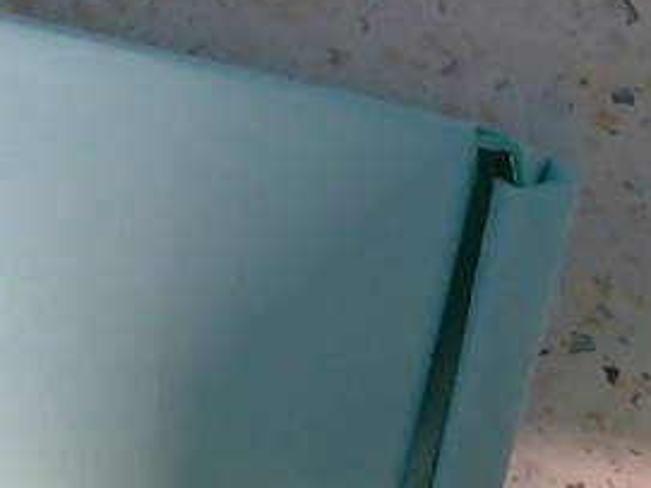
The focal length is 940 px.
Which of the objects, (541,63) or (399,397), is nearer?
(399,397)

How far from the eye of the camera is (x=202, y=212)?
0.094 metres

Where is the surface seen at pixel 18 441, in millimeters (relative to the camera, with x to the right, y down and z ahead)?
(-31, 20, 99)

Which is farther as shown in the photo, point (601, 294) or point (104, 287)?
point (601, 294)

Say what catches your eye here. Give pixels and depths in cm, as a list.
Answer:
- narrow folded edge strip (488,417): 9.3 cm

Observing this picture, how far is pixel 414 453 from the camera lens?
0.092 m

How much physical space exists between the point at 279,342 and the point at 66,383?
22mm

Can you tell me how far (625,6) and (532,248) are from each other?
40 mm

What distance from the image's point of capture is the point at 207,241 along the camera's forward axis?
9.4 cm

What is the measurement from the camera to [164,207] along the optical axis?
0.311 ft

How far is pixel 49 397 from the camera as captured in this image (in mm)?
98

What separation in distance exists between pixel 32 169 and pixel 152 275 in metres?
0.016

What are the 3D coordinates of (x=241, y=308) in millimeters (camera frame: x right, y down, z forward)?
(-8, 6, 93)

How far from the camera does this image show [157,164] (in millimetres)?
95

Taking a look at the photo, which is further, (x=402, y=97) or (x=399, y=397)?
(x=402, y=97)

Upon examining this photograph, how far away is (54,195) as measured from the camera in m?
0.096

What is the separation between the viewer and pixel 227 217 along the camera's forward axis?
94mm
